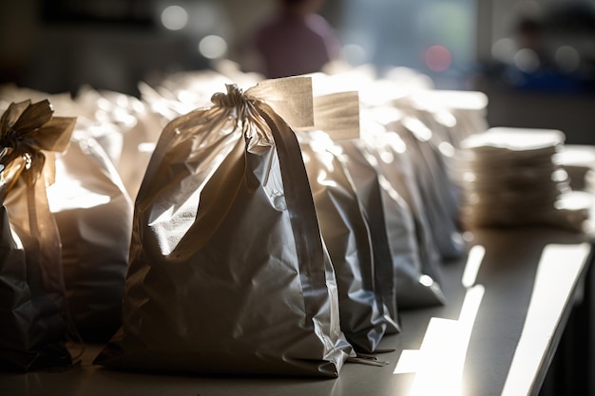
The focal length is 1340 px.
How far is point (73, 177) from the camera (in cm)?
155.8
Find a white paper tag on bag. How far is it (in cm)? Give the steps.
Location: (288, 99)
Endpoints: (259, 83), (313, 113)
Apparent size = sqrt((313 - 259)**2 + (113 - 83)**2) = 62 px
Real size ~ 6.7 cm
Distance = focal length * real size / apparent size = 1340 * 6.7 / 62 = 144.8 cm
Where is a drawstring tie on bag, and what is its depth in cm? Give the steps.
Location: (229, 97)
Endpoints: (211, 100), (243, 95)
Apparent size = sqrt((243 - 211)**2 + (100 - 95)**2) = 32 px
Real size ~ 3.5 cm
Distance = focal length * real size / apparent size = 1340 * 3.5 / 32 = 146.6 cm
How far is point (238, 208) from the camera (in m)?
1.377
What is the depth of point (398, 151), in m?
1.820
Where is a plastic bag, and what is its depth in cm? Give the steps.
Location: (229, 249)
Endpoints: (220, 371), (240, 92)
Apparent size = sqrt((240 - 220)**2 + (371 - 92)**2) = 280 px
Real size ~ 28.9 cm
Distance = focal length * real size / apparent size = 1340 * 28.9 / 280 = 138.3 cm
